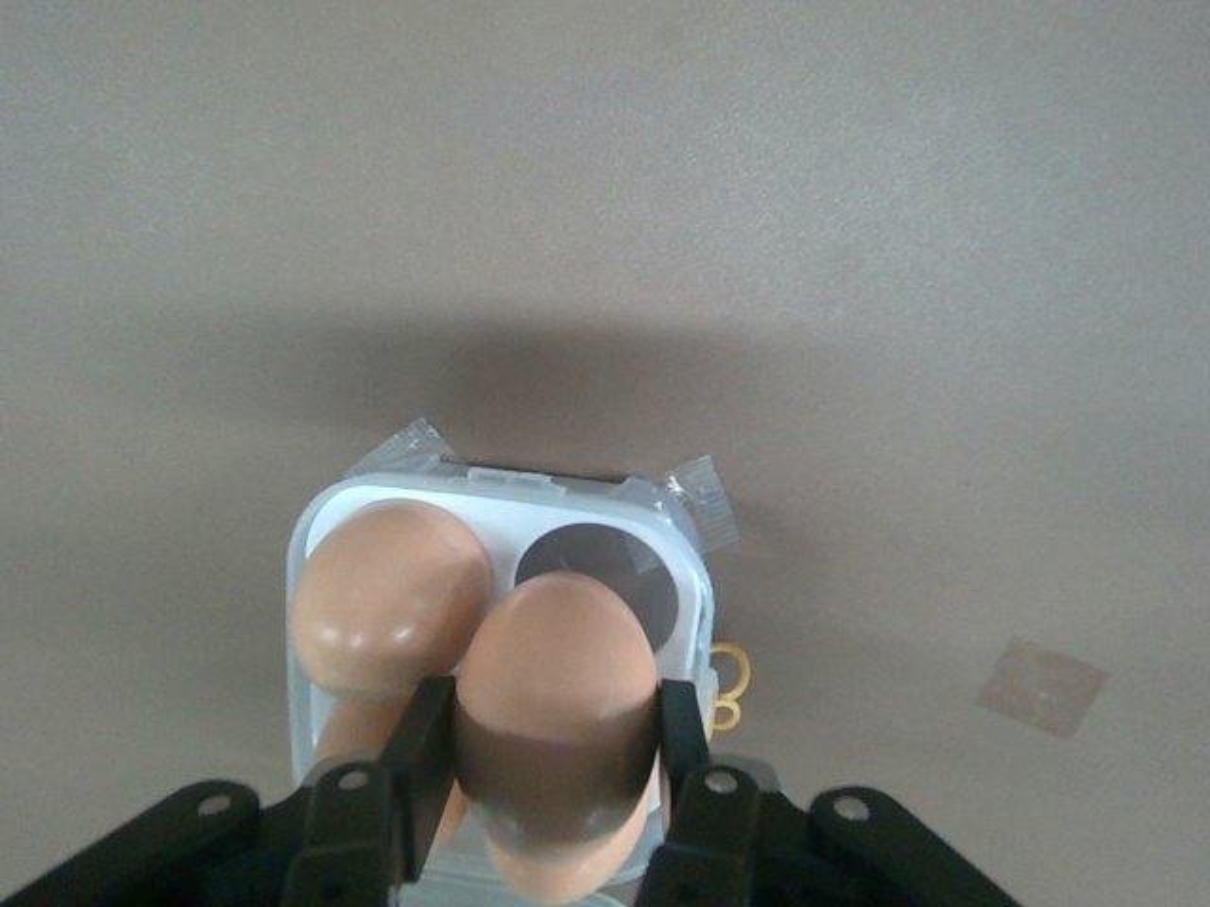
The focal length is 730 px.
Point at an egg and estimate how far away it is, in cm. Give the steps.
Position in the image: (392, 590)
Opposite edges: (338, 694), (437, 507)
Apparent size = √((437 − 338)² + (694 − 507)²) = 212 px
Real size ≈ 4.5 cm
Distance = focal length × real size ÷ apparent size = 730 × 4.5 ÷ 212 = 15.5 cm
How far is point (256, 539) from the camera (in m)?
0.21
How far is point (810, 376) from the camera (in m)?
0.19
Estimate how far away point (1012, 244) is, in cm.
17.8
